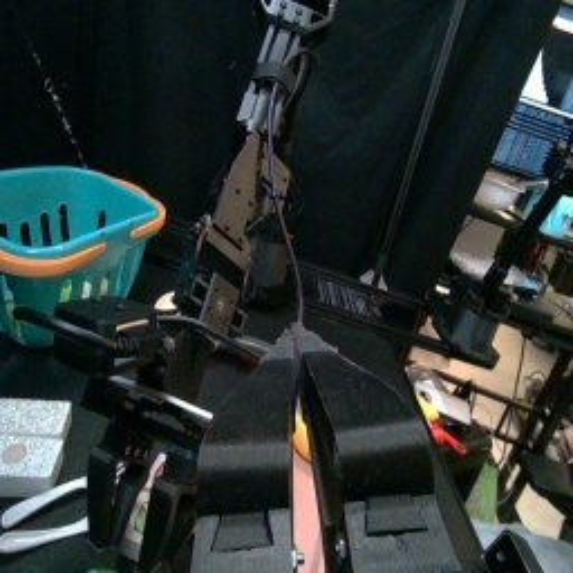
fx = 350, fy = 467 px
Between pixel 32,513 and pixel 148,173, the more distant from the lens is pixel 148,173.
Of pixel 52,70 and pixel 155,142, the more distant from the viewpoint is pixel 155,142.
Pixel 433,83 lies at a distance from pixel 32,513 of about 80.7 centimeters.
